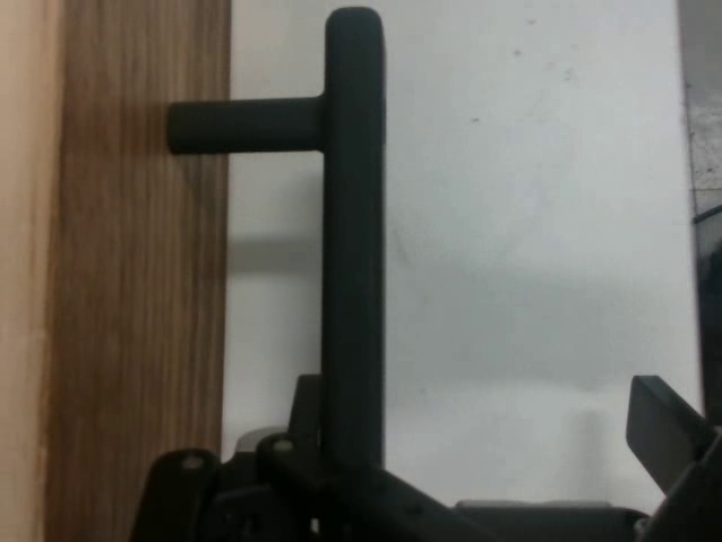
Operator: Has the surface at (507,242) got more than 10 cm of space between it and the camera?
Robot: yep
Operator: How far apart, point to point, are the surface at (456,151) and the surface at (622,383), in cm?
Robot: approximately 9.7 cm
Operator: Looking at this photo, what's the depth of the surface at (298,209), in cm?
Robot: approximately 24.7 cm
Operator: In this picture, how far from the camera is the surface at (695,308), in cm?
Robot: approximately 22.9 cm
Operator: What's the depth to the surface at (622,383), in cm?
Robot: approximately 22.9 cm
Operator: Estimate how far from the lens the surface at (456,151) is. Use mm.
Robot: approximately 243 mm
